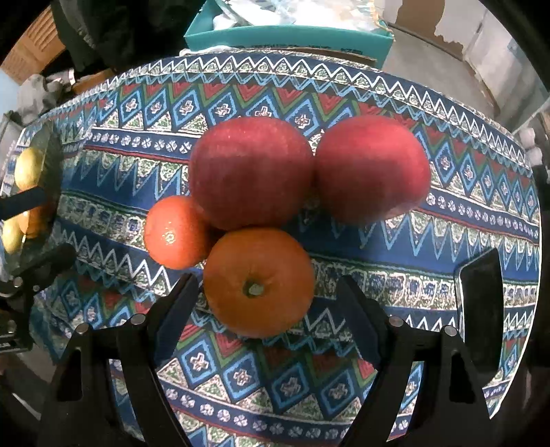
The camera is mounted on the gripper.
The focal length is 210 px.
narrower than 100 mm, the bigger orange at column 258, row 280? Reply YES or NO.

YES

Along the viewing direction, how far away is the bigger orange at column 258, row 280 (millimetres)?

92

